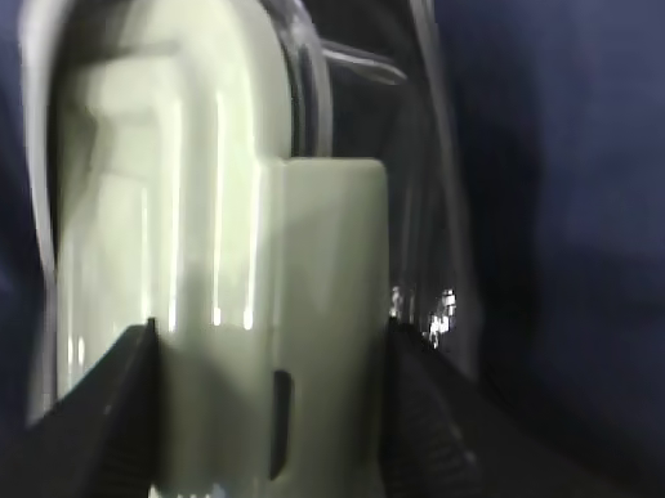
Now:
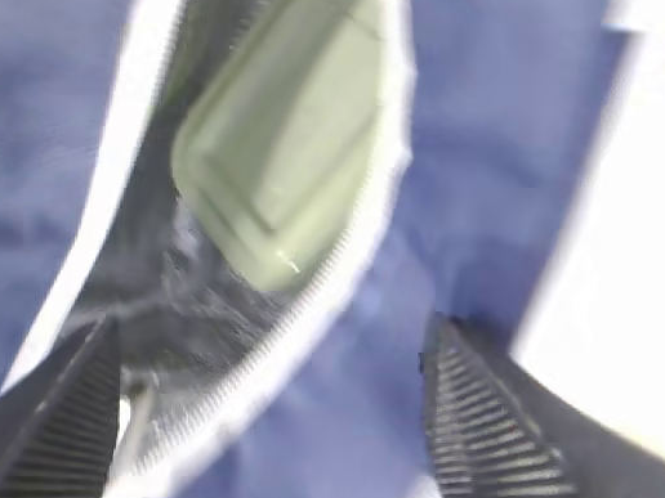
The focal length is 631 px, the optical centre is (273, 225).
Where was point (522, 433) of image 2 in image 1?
on the gripper
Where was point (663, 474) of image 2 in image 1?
on the gripper
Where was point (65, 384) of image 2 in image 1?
on the gripper
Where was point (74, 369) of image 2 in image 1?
on the gripper
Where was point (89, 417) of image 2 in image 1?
on the gripper
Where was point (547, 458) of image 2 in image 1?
on the gripper
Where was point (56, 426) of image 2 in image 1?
on the gripper
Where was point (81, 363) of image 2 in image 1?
on the gripper
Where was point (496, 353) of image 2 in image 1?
on the gripper
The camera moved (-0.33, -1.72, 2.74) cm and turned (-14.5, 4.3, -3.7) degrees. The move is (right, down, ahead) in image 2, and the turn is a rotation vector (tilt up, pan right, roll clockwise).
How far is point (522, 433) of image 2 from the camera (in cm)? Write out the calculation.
Match in image 1: it moves with the camera, so can't triangulate
Depth ≈ 8.0 cm
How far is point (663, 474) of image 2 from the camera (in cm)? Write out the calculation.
Match in image 1: it moves with the camera, so can't triangulate
Depth ≈ 7.0 cm
